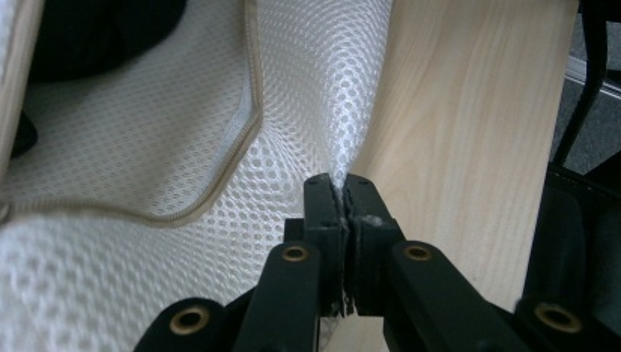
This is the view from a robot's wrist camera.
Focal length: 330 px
Give the range difference of the spot at pixel [545, 197] relative to the beige zipper located at [226, 175]. [cm] Roughly is fine. Number only. 9
Is it the case that the spot at pixel [582, 292] is closer to the camera than the spot at pixel [518, 288]? Write 1 for yes and 0 for no. 0
How far from the camera would you say the spot at pixel [251, 72] is (cm)? Roughly is fine. Number only. 17
How far is the spot at pixel [176, 63] from where the picture was taken (cm)? Roughly is fine. Number only. 17
